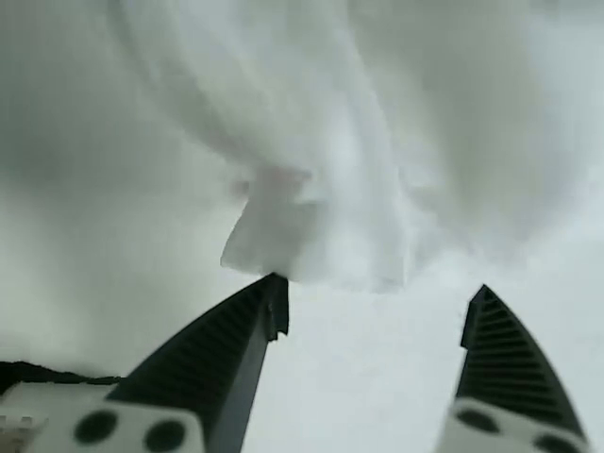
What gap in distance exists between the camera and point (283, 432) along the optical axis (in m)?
0.20

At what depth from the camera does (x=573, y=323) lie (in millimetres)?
167

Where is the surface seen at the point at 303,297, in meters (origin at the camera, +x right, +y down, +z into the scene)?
(-0.003, 0.028, 0.169)

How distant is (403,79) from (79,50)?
9.9 cm

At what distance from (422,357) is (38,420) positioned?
0.16 m

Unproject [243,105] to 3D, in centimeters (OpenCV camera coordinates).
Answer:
(-2.1, -3.9, 13.5)

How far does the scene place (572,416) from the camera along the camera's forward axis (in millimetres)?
77

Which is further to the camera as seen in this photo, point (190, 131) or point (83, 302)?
point (83, 302)

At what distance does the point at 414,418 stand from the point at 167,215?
0.14m

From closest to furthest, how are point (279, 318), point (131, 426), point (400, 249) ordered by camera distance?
point (131, 426) < point (279, 318) < point (400, 249)

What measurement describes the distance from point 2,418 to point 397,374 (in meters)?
0.17

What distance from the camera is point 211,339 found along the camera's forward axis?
0.334 ft

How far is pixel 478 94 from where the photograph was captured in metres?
0.13

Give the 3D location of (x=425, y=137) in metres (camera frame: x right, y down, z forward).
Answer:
(0.037, -0.029, 0.138)

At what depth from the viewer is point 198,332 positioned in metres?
0.10

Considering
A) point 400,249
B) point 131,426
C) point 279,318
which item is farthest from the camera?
point 400,249

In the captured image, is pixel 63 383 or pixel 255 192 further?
pixel 63 383

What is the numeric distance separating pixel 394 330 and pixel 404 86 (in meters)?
0.10

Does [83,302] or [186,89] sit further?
[83,302]

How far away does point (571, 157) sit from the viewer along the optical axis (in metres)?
0.14

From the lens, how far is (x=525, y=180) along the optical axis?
0.14 meters

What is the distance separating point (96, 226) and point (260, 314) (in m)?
0.08

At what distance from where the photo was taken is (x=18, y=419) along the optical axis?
0.18 meters
